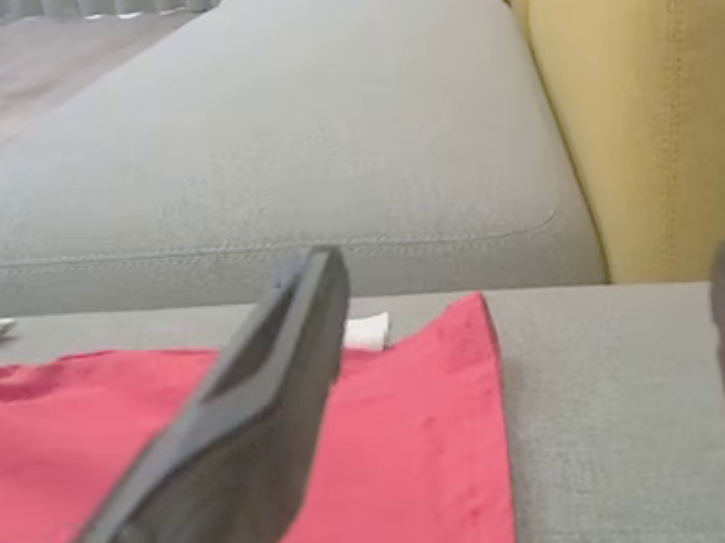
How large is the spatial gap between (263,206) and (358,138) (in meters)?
0.13

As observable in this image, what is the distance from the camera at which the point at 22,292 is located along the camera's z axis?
2.228ft

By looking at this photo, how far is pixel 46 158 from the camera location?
0.80m

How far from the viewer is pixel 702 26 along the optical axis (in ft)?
1.68

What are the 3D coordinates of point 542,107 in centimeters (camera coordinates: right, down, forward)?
(19.2, -17.6, 94.6)

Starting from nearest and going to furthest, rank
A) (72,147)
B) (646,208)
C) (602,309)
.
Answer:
(602,309), (646,208), (72,147)

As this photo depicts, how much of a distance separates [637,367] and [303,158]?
41.4cm

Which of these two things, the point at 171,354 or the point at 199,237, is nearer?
the point at 171,354

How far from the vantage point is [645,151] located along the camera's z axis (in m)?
0.58

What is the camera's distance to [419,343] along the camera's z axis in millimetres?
398

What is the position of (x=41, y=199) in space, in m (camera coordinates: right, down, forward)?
(-0.241, -0.057, 0.735)

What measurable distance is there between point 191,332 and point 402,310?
0.348 ft

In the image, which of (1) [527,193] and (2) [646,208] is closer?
(2) [646,208]

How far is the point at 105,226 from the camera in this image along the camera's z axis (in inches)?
27.40

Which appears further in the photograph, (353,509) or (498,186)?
(498,186)

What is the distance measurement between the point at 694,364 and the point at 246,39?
0.91 metres

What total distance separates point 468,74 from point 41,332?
24.38 inches

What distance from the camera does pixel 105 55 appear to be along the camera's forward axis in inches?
119.29

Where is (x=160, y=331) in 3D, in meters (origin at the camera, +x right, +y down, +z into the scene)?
(-0.099, 0.029, 0.480)

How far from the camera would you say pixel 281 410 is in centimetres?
8.8

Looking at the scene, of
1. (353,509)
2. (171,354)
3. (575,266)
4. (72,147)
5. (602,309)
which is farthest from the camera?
(72,147)

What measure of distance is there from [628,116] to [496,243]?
0.13 m

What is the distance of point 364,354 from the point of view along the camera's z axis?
1.312 feet
